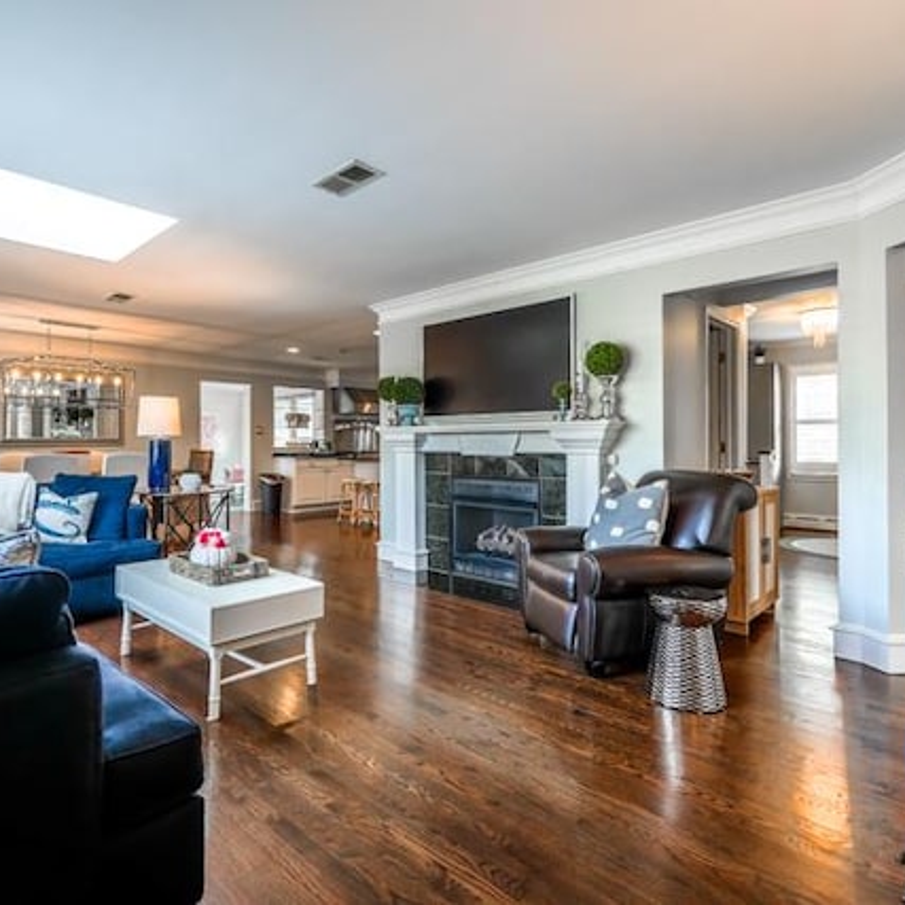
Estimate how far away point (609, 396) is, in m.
4.078
